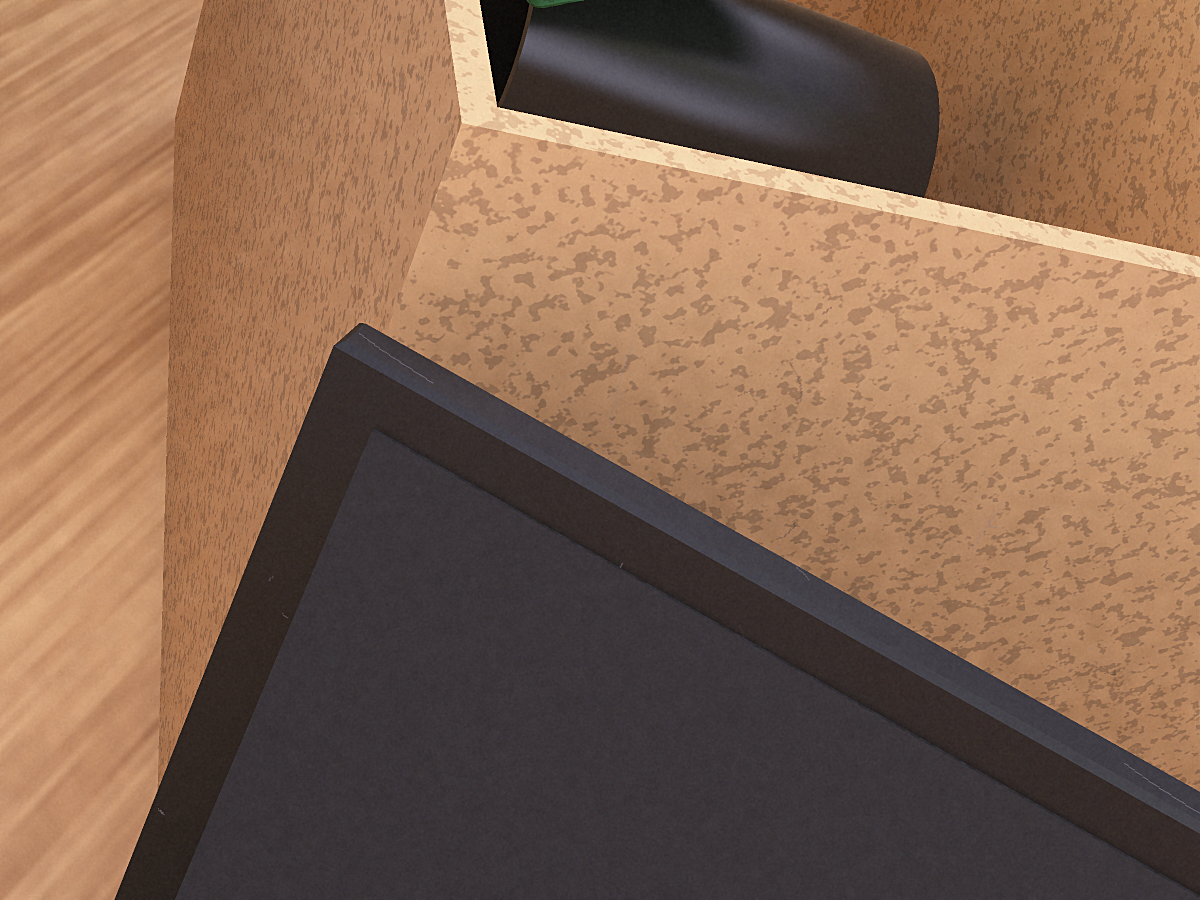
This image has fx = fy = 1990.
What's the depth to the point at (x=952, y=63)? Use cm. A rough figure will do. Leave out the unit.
56
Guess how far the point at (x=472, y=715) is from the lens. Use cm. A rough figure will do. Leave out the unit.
27
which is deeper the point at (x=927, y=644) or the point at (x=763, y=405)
point at (x=763, y=405)
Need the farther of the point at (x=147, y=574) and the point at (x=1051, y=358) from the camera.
point at (x=147, y=574)
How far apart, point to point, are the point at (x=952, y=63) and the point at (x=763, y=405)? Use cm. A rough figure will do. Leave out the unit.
27
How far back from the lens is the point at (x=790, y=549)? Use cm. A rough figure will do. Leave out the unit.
34
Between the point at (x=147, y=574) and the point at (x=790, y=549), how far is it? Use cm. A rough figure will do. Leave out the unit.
20
